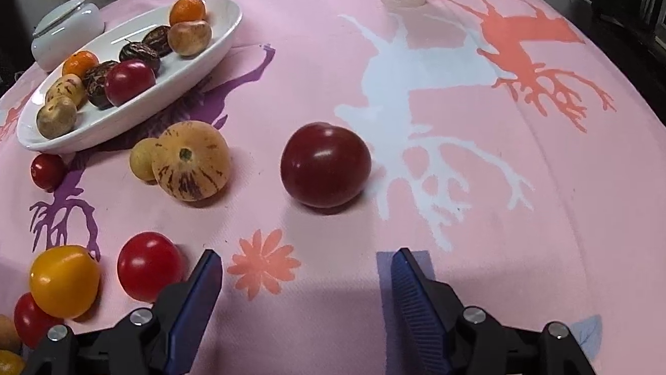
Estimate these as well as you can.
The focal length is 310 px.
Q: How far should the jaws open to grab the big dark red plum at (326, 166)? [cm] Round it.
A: approximately 4 centimetres
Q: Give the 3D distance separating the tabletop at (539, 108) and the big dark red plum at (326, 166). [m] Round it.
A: approximately 0.15 metres
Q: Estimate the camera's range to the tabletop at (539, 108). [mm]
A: approximately 159 millimetres
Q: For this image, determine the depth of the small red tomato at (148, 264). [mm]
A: approximately 114 millimetres
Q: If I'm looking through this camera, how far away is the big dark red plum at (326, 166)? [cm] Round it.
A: approximately 13 centimetres
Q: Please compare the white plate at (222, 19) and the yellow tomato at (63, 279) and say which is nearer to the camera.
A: the yellow tomato
